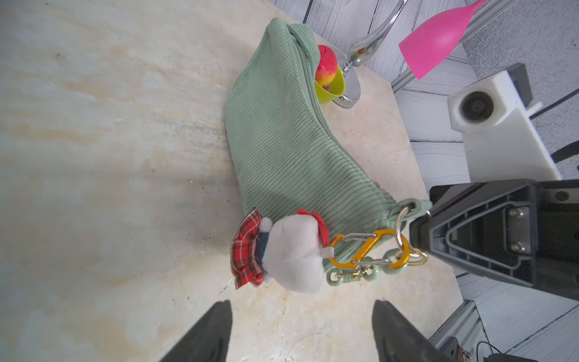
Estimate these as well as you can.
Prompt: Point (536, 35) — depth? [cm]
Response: 51.0 centimetres

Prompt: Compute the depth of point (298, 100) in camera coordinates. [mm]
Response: 186 millimetres

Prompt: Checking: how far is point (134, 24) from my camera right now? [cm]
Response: 24.5 centimetres

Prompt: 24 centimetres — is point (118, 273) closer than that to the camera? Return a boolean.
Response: True

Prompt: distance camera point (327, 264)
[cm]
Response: 15.1 centimetres

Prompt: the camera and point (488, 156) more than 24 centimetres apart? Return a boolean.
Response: False

